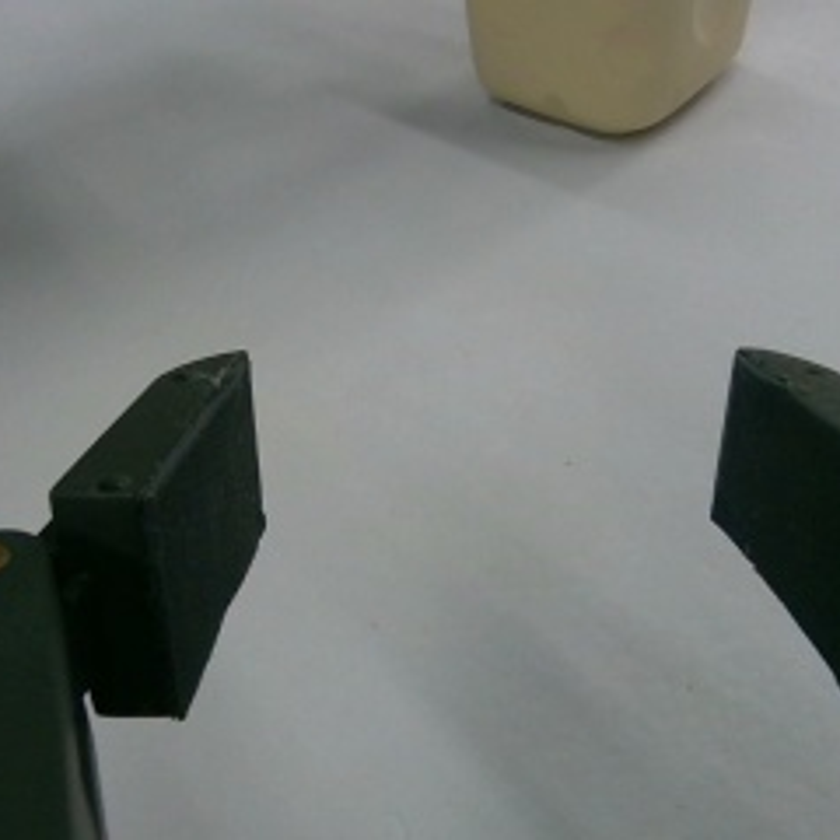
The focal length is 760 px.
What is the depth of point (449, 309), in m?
0.226
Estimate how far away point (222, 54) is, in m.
0.359
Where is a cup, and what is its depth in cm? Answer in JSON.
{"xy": [607, 57], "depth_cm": 24.3}
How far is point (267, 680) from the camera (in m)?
0.162
